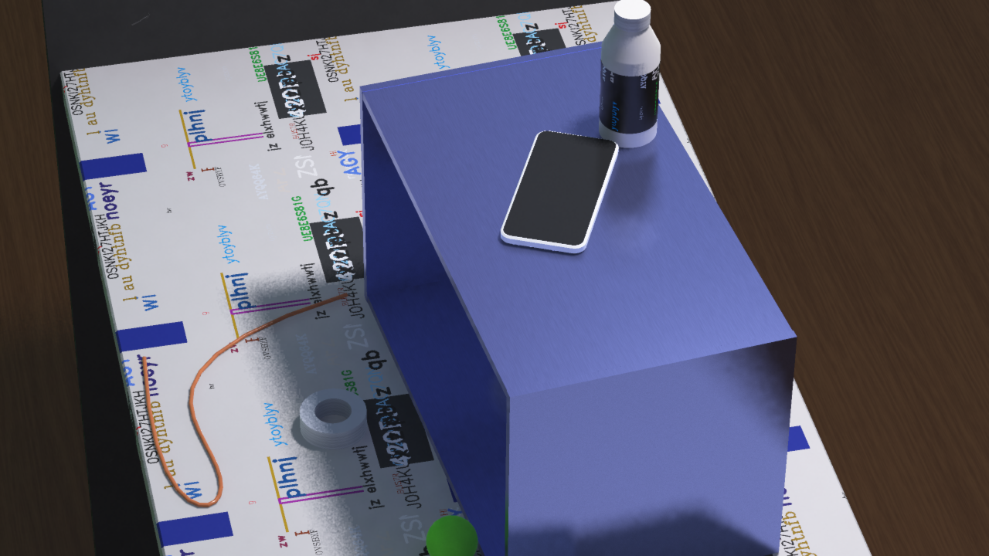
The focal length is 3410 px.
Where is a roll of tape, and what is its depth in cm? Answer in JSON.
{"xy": [333, 431], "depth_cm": 291.9}
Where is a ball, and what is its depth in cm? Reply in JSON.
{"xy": [452, 537], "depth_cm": 279.3}
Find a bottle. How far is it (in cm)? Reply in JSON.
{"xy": [630, 77], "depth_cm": 282.0}
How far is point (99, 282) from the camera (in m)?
3.522
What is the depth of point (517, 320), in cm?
269.7
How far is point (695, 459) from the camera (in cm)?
273.5
